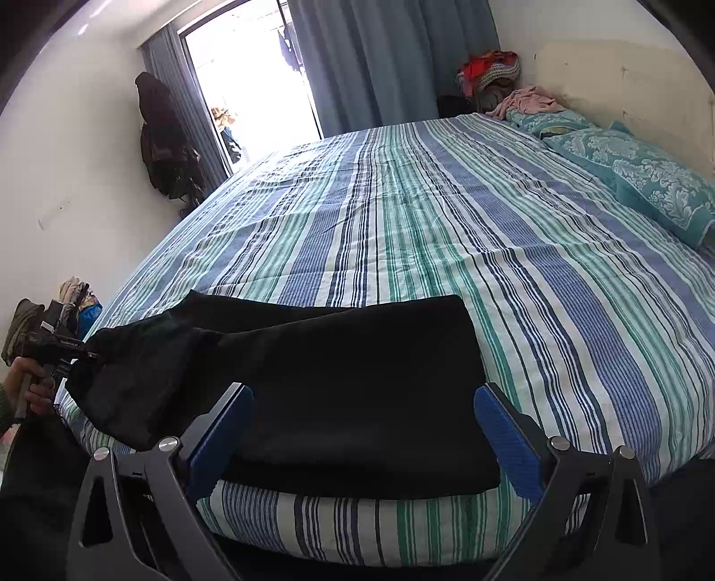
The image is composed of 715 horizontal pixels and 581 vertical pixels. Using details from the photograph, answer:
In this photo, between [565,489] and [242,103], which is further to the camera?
[242,103]

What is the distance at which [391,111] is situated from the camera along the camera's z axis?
183.9 centimetres

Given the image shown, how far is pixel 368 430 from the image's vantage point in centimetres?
17.9

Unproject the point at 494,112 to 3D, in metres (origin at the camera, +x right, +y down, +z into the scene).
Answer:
(0.752, -1.111, 1.143)

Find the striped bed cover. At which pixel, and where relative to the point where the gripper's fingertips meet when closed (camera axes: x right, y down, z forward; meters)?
(447, 233), offset (0.128, -0.150, 0.265)

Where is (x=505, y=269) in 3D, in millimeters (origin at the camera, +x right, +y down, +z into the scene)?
(173, -46, 300)

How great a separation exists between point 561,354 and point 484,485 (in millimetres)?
136

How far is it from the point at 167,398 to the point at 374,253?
13.08 inches

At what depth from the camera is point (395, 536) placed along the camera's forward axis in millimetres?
135

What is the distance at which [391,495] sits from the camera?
0.15m

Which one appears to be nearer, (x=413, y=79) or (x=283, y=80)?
(x=413, y=79)

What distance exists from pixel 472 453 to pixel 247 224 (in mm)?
660

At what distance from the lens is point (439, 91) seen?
1734mm

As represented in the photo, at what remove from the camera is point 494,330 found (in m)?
0.23

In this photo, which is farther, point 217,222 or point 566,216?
point 217,222

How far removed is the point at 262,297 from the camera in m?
0.36

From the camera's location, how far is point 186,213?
88.87 inches

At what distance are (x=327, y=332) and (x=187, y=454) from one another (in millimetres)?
188
